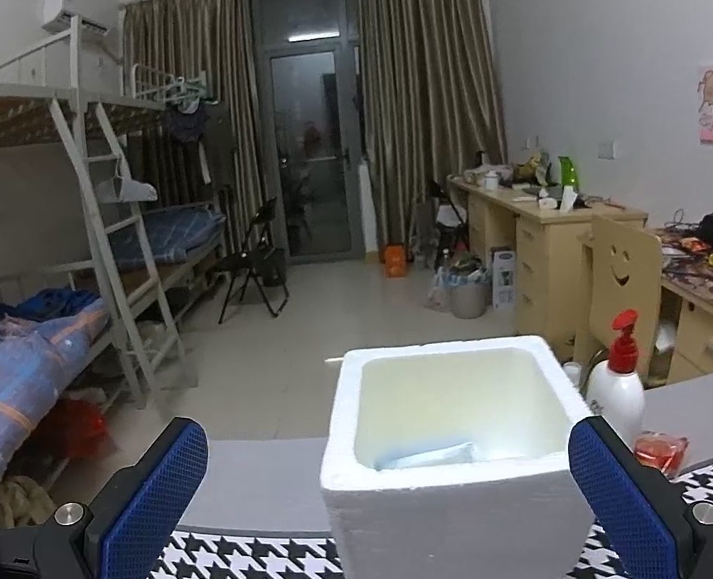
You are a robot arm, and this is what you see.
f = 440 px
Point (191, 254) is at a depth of 3.0 metres.
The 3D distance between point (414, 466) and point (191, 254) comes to 2.9 metres.
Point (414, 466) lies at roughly 0.4 metres from the camera.
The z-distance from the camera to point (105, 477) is 1.4 metres.
